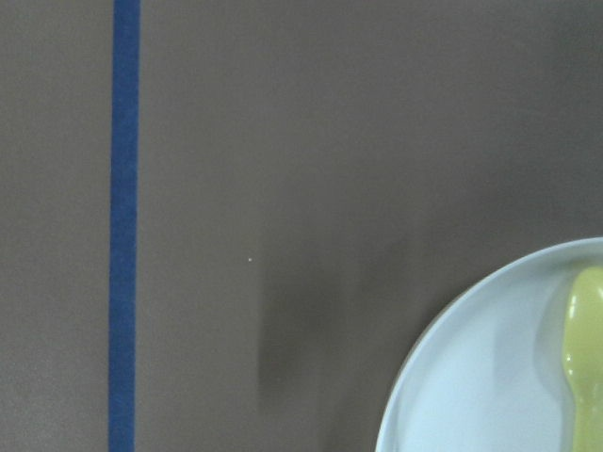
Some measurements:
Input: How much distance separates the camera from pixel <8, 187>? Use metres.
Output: approx. 0.172 m
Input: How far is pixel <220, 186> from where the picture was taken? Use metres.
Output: approx. 0.178 m
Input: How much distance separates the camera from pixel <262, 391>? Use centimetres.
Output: approx. 18.3 cm
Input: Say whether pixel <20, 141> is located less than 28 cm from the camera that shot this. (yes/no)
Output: yes
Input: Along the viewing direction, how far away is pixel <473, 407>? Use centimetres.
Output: approx. 18.5 cm
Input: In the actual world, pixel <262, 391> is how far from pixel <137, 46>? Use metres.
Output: approx. 0.149 m
